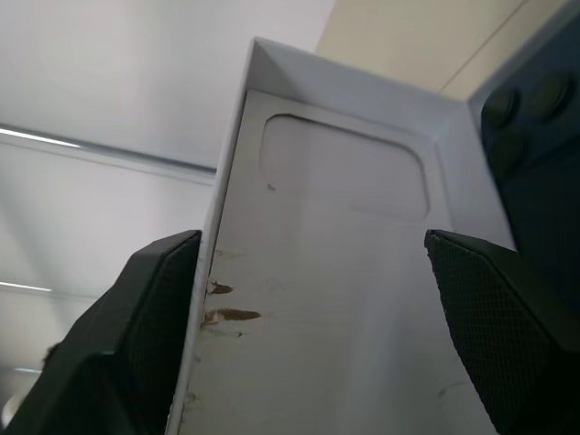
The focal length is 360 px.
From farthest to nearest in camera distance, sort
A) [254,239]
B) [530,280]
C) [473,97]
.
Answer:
[473,97], [254,239], [530,280]

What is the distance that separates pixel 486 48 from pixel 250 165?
4.74 inches

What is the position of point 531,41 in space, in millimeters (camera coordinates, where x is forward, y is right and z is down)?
(141, 94, -69)

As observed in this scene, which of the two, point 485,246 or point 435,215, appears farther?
point 435,215

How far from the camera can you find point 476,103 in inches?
6.21

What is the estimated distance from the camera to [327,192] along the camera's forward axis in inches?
5.44

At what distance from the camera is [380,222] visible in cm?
14.0

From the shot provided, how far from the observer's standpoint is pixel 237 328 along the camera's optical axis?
96 millimetres

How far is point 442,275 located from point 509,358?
3.0cm

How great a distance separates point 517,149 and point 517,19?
6.0cm

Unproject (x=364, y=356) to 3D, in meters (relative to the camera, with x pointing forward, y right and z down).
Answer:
(0.103, 0.021, 0.040)

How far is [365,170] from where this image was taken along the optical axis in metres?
0.152

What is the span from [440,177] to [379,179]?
32mm

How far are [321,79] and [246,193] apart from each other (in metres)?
0.061

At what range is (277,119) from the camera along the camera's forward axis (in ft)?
0.490

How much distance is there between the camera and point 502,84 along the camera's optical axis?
5.87 inches

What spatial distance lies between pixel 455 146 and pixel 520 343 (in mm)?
114

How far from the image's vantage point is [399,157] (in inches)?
6.43

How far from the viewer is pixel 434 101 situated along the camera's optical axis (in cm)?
16.0

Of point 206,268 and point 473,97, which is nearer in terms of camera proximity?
point 206,268

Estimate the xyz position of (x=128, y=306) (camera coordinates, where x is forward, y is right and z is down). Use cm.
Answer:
(6.1, -2.8, 1.5)

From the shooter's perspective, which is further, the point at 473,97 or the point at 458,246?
the point at 473,97

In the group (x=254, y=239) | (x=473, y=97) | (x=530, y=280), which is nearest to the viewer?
(x=530, y=280)
